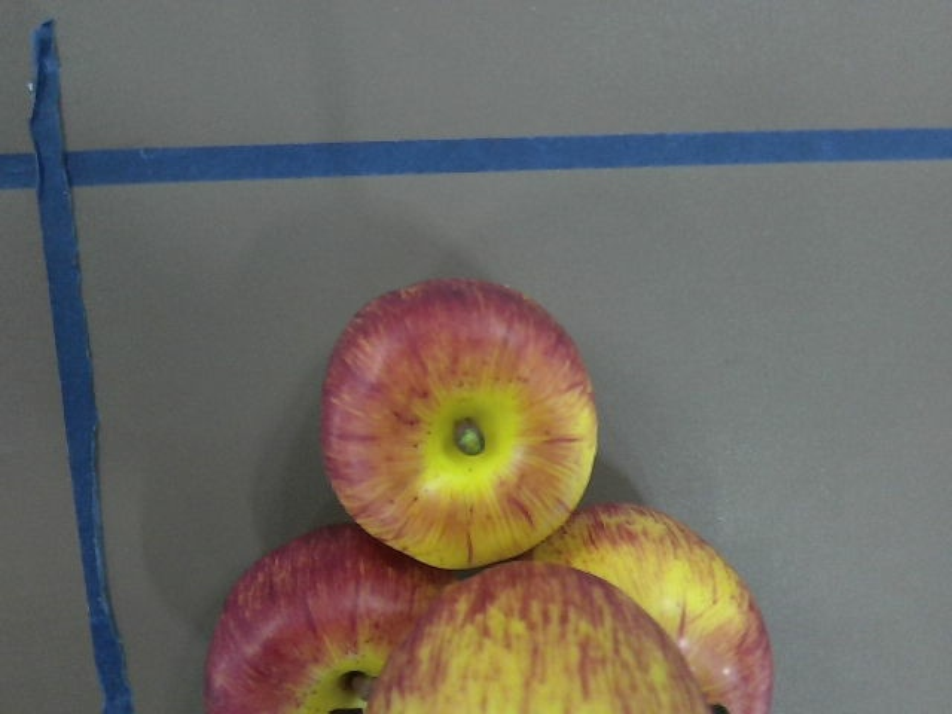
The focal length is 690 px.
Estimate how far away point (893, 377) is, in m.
0.225
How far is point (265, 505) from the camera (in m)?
0.211
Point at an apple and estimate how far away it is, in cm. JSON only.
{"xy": [461, 424], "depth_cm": 15.6}
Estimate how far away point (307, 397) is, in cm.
20.8
